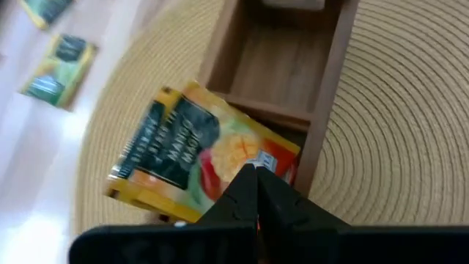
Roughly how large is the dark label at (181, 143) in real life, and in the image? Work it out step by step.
Physical size ~ 4.2 cm
Edge pixels: (160, 178), (203, 108)
Size in pixels = sqrt((203 - 160)**2 + (178 - 108)**2) = 82 px
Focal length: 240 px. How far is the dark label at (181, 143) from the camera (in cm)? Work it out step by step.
Distance = focal length * physical size / size in pixels = 240 * 4.2 / 82 = 12.3 cm
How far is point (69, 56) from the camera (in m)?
0.25
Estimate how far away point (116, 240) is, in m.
0.04
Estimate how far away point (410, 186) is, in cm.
14.4
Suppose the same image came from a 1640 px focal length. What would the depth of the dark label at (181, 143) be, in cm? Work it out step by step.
Distance = focal length * physical size / size in pixels = 1640 * 4.2 / 82 = 84.0 cm
